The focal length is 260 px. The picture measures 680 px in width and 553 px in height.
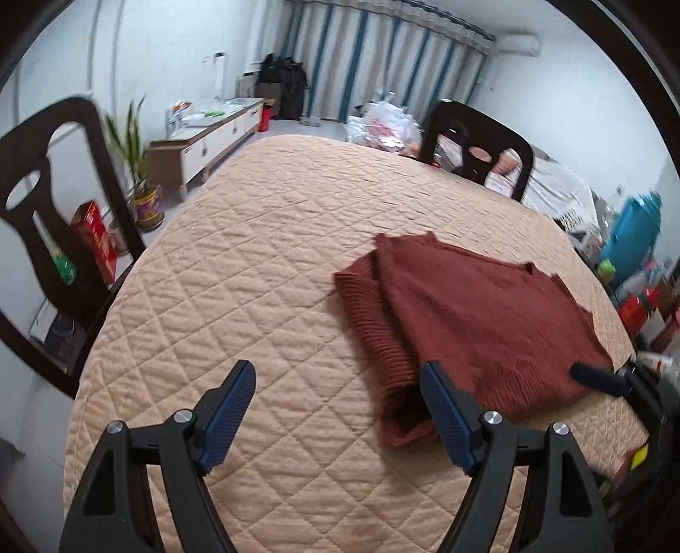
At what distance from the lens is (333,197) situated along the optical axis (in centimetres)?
31.8

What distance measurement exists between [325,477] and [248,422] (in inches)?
2.17

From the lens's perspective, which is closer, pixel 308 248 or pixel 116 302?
pixel 116 302

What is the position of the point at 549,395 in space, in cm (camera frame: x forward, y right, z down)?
(16.2, 19.1, 9.2)

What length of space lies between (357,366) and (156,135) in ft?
6.005

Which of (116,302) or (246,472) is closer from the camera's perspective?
(246,472)

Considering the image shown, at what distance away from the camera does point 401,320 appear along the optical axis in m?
0.185

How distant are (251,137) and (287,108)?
1153 millimetres

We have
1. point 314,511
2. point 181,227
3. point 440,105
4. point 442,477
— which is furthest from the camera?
point 440,105

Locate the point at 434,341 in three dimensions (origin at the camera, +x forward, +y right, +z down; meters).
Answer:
(0.180, 0.072, 0.036)

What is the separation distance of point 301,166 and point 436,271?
0.264 meters

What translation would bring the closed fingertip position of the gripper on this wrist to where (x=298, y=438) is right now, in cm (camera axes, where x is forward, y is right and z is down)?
(0.5, -2.2, 5.1)

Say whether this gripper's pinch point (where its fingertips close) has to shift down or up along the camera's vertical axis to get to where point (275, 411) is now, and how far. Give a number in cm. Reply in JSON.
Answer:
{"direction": "down", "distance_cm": 3.6}

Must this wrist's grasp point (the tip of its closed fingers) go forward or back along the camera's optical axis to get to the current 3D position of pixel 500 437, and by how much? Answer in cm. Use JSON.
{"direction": "back", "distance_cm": 7.2}

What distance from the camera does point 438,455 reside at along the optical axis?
0.461ft

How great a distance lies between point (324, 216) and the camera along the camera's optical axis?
28.4cm

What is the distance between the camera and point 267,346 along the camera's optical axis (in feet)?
0.559

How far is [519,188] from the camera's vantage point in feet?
2.013

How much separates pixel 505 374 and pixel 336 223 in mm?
225

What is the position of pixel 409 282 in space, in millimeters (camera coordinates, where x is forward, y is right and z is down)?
(214, 62, -8)

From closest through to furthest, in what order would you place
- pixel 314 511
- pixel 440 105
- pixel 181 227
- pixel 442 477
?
1. pixel 314 511
2. pixel 442 477
3. pixel 181 227
4. pixel 440 105

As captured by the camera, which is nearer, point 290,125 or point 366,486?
point 366,486

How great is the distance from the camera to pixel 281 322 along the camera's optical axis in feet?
0.607

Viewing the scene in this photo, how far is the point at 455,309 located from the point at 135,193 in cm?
163.7

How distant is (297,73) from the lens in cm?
262.1

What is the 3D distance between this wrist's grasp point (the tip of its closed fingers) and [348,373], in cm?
4.4

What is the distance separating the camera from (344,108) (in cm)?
327.3
